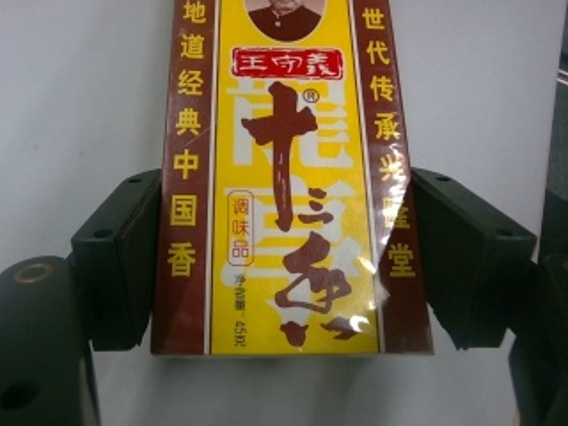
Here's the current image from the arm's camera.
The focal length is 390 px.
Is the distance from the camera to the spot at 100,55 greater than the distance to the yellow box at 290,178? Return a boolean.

True

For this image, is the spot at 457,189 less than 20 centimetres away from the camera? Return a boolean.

True

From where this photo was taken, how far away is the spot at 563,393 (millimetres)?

50 millimetres

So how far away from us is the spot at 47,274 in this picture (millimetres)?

60 millimetres

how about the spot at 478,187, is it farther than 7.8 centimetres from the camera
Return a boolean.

True

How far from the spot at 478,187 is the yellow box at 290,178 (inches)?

3.0 inches

